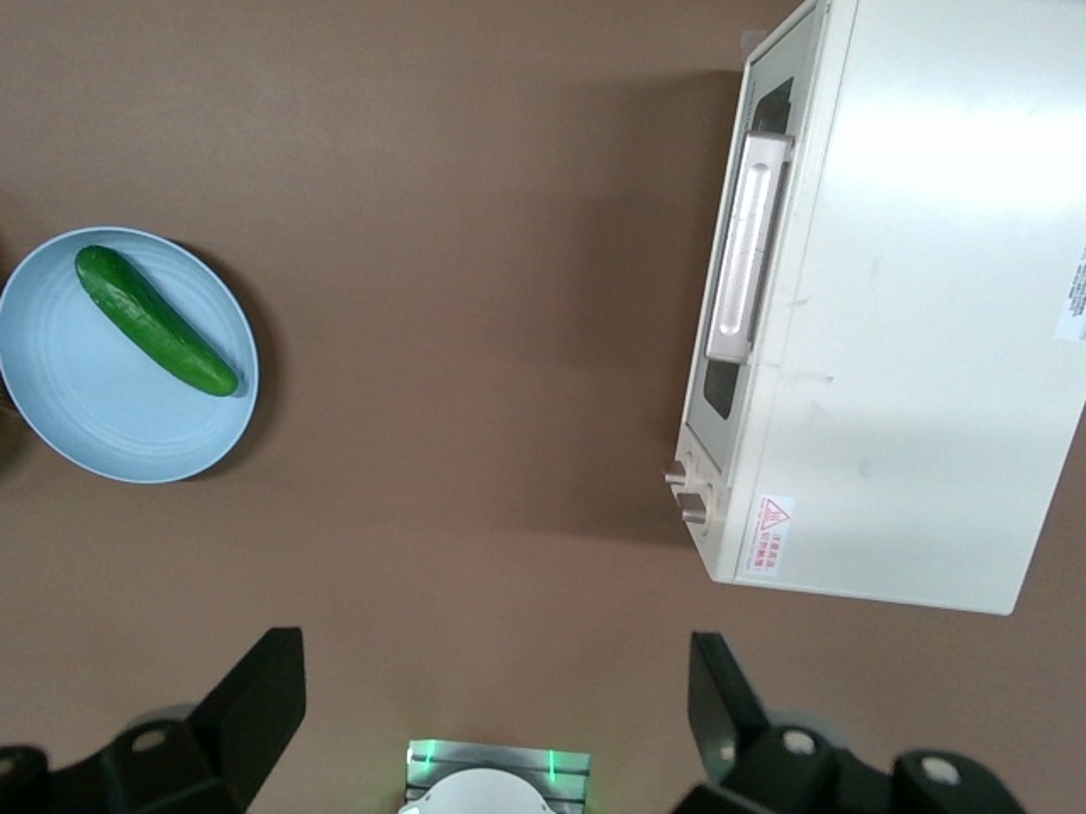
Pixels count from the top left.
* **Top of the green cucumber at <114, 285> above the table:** 0.041 m
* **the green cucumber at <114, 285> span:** 0.164 m
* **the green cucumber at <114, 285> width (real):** 0.040 m
